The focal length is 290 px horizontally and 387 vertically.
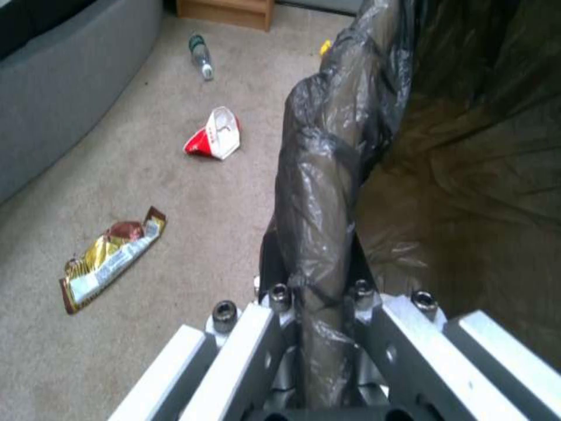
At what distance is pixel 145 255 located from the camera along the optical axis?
53.2cm

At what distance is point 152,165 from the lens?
0.668 m

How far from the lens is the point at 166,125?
2.475 feet

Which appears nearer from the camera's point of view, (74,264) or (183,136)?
(74,264)

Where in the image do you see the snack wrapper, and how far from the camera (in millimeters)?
(108, 258), 485 millimeters

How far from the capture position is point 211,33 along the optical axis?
1.096 metres

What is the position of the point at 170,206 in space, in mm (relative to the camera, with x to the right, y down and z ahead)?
(-232, -9, 607)

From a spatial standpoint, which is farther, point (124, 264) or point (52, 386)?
point (124, 264)

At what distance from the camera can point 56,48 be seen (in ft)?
1.877

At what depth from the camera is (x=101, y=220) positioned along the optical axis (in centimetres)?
56.6

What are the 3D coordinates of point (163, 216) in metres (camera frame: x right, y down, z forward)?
(-0.230, 0.006, 0.567)

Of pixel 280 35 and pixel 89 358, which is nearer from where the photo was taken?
pixel 89 358

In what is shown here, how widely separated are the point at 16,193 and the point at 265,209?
49.8 cm

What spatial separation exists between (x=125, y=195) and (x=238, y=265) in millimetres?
280

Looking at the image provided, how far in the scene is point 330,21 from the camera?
1325 mm

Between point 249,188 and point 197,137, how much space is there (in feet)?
0.540

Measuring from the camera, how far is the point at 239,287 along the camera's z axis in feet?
1.699

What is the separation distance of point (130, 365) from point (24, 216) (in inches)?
13.28
